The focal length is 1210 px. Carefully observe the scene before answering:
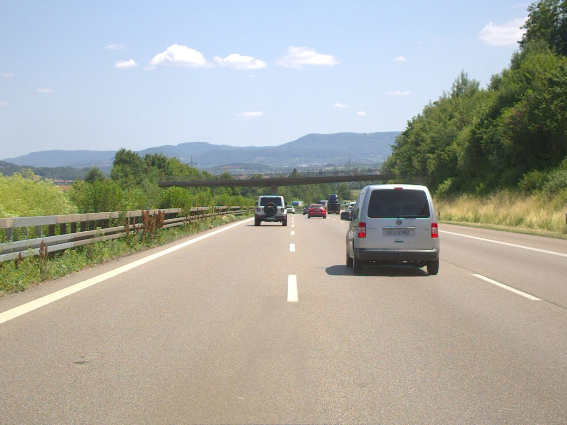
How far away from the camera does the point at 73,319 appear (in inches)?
584

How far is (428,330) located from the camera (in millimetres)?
14118

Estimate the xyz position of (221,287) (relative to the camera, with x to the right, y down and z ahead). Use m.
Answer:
(-1.06, 1.26, 20.65)

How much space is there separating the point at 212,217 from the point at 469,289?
134 feet

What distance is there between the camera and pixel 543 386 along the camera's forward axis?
32.9 ft

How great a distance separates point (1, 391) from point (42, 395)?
425mm

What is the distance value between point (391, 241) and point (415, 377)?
12.4 m

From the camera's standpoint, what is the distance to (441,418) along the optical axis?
850 centimetres

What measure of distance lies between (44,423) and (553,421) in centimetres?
349

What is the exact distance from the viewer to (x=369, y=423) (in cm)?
815

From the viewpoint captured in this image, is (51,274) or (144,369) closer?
(144,369)

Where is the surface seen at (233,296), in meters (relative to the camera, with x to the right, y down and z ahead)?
(-0.77, 1.29, 18.77)

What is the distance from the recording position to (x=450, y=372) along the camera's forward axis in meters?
10.7

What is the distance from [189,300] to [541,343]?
21.4ft

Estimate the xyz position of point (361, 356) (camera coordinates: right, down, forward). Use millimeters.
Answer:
(746, 1371, 11623)

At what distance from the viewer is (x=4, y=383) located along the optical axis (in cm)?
976

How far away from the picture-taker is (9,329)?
13.8m

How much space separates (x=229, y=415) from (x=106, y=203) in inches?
1021

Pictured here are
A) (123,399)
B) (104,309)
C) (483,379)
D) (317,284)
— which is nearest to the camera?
(123,399)

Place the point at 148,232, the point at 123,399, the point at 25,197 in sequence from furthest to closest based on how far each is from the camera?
the point at 148,232, the point at 25,197, the point at 123,399

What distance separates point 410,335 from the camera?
13.5 meters

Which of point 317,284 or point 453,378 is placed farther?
point 317,284

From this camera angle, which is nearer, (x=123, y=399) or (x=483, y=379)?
(x=123, y=399)
